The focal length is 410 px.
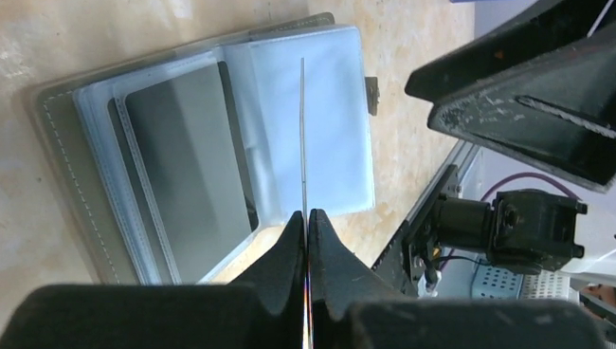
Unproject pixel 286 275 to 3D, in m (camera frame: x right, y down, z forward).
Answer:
(-0.004, 0.021, 0.086)

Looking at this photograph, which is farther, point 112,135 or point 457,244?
point 457,244

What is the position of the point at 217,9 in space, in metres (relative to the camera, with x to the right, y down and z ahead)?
(-0.041, -0.075, 0.184)

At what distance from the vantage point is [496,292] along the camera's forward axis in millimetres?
778

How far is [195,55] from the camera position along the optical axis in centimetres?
16.4

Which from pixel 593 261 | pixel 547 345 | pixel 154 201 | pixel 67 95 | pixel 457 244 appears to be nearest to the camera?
pixel 547 345

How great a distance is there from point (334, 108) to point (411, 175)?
0.875 feet

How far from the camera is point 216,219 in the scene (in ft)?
0.60

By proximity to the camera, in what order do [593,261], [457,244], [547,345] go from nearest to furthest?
[547,345]
[593,261]
[457,244]

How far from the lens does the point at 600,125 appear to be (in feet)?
0.54

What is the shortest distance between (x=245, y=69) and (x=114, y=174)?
74 millimetres

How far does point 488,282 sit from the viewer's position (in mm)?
802

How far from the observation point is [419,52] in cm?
42.2

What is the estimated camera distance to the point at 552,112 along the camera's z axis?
16.5 centimetres

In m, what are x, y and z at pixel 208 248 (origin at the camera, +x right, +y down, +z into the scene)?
(-0.044, 0.033, 0.181)

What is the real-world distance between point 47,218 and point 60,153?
0.072 ft

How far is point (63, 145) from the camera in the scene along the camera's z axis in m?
0.13

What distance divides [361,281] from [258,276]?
2.1 centimetres

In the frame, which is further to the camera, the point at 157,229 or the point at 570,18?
the point at 570,18

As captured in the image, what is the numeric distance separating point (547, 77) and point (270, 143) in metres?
0.12

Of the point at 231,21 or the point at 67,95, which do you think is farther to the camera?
the point at 231,21

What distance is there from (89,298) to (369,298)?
1.97 inches

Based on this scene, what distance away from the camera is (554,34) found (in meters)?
0.19
